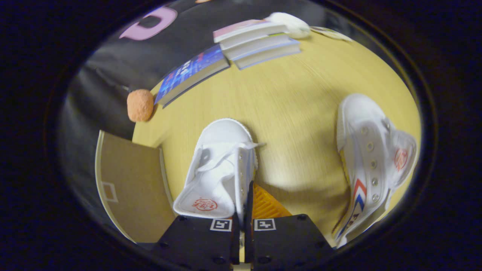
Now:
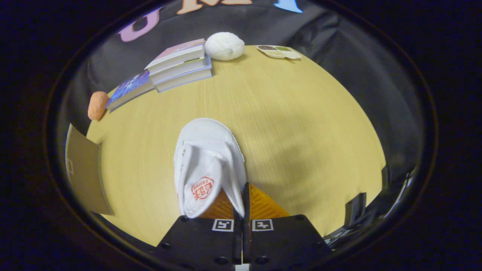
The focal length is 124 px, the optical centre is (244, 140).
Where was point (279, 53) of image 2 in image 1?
[334, 34]
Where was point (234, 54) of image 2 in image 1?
[305, 32]
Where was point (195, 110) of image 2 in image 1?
[315, 85]
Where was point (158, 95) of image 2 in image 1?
[240, 72]
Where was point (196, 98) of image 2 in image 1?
[304, 72]
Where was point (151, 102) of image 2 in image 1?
[235, 81]
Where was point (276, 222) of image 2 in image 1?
on the gripper
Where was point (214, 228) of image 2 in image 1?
on the gripper
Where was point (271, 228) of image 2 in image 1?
on the gripper
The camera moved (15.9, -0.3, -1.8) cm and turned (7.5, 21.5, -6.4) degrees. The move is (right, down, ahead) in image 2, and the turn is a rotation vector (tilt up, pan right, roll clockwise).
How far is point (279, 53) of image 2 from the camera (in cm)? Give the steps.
Same point in image 1: (334, 34)
Lens distortion: too large to triangulate
Depth by eye ≈ 35.0 cm
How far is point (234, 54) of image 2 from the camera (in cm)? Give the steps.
Same point in image 1: (305, 32)
Lens distortion: too large to triangulate
Depth by eye ≈ 28.9 cm
